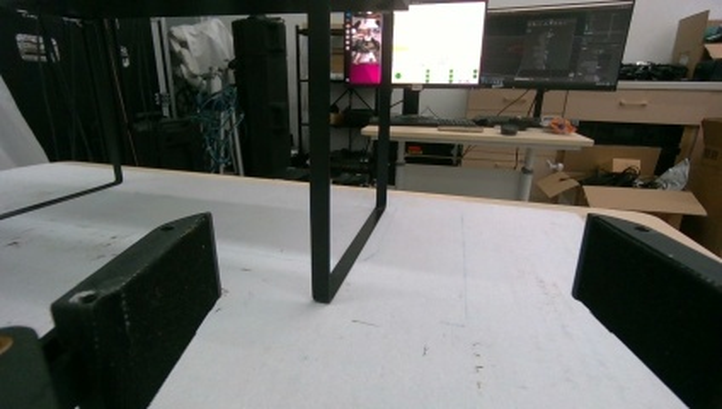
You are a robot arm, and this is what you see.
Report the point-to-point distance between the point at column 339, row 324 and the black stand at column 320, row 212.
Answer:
68 mm
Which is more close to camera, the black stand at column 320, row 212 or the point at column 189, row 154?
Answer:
the black stand at column 320, row 212
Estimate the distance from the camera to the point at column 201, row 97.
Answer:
2350 mm
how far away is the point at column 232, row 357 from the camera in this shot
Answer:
192 mm
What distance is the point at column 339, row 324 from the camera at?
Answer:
219 mm
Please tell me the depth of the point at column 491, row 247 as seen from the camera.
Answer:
324 mm
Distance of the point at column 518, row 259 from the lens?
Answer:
304 mm
